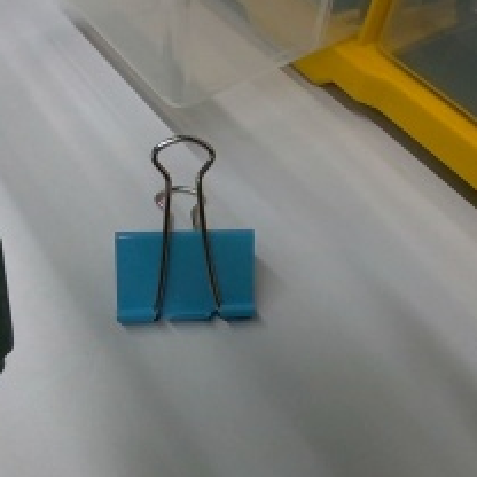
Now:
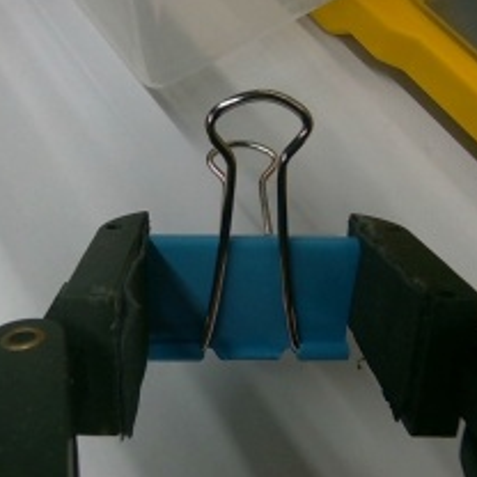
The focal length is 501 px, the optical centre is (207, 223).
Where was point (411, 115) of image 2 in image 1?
[386, 145]
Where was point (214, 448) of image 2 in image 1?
[230, 406]
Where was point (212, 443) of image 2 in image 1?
[228, 402]
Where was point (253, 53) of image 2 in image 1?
[251, 96]
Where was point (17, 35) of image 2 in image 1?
[48, 75]
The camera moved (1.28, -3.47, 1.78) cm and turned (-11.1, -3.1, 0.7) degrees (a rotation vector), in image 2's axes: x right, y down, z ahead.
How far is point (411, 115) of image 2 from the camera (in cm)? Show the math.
Same point in image 1: (386, 145)
Lens distortion: small
Without the rotation = (386, 145) rotated by (11.1, 3.1, -0.7) degrees = (426, 36)
Shift in y = 36 − 115 = -79 px
Pixels from centre = 36 − 223 = -187 px
Depth = (focal length × move down − pixels from centre × move ahead) ÷ shift = (501 × (-3.47) − (-187) × 1.78) ÷ (-79) = (-1738.47 − (-332.86)) ÷ (-79) = -1405.61 ÷ (-79) = 17.8 cm
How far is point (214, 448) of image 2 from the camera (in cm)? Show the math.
Same point in image 1: (230, 406)
Lens distortion: small
Without the rotation = (230, 406) rotated by (11.1, 3.1, -0.7) degrees = (257, 302)
Shift in y = 302 − 448 = -146 px
Pixels from centre = 302 − 223 = 79 px
Depth = (focal length × move down − pixels from centre × move ahead) ÷ shift = (501 × (-3.47) − 79 × 1.78) ÷ (-146) = (-1738.47 − 140.62) ÷ (-146) = -1879.09 ÷ (-146) = 12.9 cm
